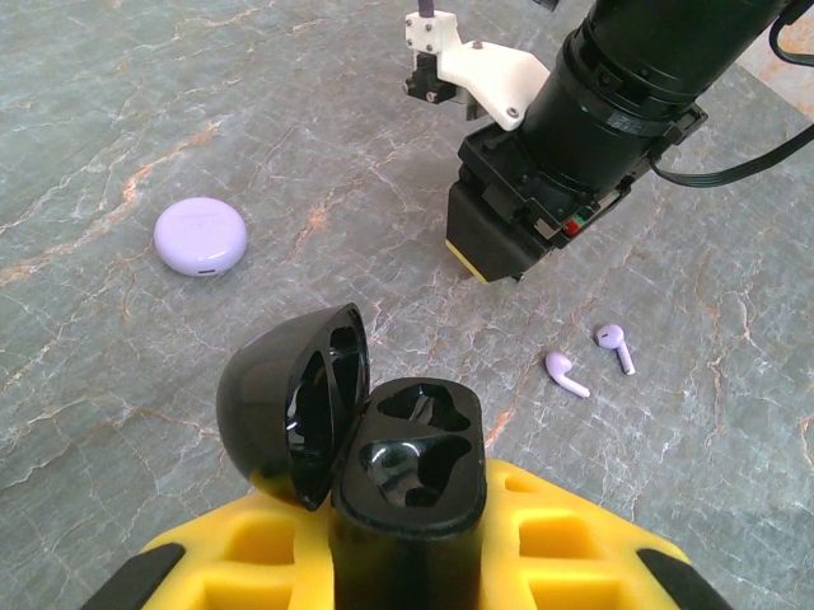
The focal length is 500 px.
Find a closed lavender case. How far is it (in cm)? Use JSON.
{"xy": [200, 237], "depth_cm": 27.2}
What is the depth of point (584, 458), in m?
0.28
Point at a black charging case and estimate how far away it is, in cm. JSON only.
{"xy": [413, 464], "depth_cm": 7.7}
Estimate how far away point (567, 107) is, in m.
0.21
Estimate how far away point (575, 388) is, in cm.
29.3
